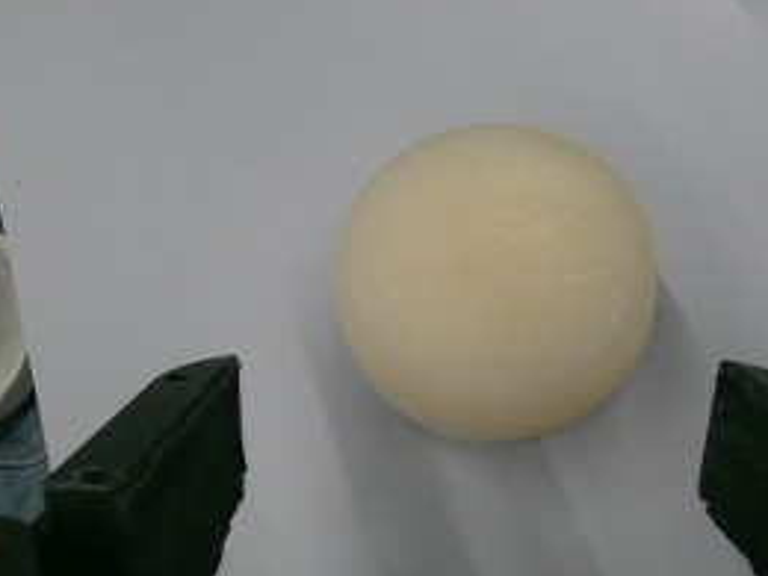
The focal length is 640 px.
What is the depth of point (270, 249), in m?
0.170
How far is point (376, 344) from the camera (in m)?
0.125
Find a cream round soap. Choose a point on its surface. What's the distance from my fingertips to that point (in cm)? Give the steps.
Where the fingertips would meet: pixel (460, 382), depth ~ 11.2 cm
Cream round soap: pixel (500, 270), depth ~ 12.1 cm
Forward = object depth - fingertip depth = 12.1 - 11.2 = 0.9 cm
Right of the fingertips ~ 0.8 cm
Down from the fingertips ~ -2.1 cm
Distance = sqrt(forward**2 + right**2 + down**2) = sqrt(0.9**2 + 0.8**2 + (-2.1)**2) = 2.4 cm
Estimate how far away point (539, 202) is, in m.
0.125
